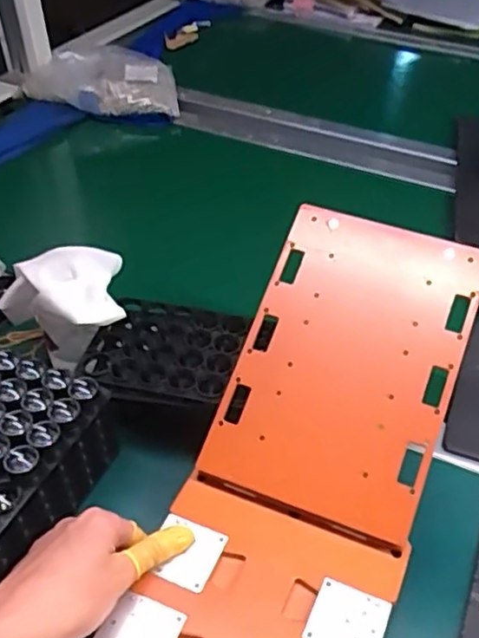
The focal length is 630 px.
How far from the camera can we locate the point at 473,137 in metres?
0.908

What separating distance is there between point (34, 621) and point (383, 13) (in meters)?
1.322

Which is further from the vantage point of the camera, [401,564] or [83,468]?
[83,468]

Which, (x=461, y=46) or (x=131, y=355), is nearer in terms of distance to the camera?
(x=131, y=355)

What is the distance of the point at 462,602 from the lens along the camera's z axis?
0.426 m

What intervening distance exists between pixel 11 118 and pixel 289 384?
735mm

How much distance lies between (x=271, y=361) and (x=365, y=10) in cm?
109.5

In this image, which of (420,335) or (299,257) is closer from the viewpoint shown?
(420,335)

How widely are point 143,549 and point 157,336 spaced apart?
182 millimetres

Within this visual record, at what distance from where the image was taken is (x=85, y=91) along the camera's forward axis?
964 mm

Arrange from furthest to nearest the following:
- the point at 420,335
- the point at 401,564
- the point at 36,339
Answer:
the point at 36,339
the point at 420,335
the point at 401,564

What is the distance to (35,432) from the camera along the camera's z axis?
17.70 inches

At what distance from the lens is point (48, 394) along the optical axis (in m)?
0.474

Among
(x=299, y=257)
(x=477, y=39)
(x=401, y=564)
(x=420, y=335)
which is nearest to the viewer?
(x=401, y=564)

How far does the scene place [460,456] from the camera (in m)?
0.523

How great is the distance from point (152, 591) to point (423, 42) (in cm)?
120.6

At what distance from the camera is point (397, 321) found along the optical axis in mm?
471

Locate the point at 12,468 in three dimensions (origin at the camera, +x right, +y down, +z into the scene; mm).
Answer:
(-151, 100, 431)

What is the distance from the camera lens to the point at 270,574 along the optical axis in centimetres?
42.1

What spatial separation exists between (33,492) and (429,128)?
1.222m

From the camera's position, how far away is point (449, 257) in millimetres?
481

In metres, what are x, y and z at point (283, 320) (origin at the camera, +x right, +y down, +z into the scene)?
(0.035, 0.001, 0.495)

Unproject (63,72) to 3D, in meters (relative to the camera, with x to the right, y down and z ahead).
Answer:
(-0.263, -0.373, 0.992)
